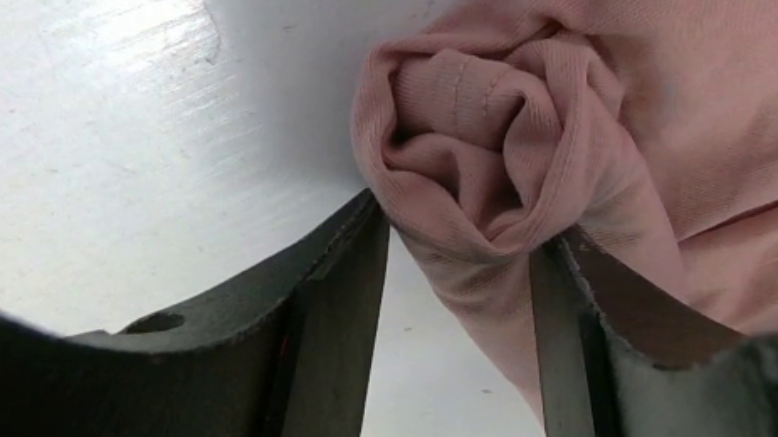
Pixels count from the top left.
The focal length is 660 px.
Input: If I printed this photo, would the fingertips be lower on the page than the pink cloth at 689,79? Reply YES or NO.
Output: YES.
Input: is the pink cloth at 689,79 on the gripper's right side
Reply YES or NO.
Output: YES
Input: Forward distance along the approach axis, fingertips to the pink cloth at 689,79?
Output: Approx. 1.5cm.
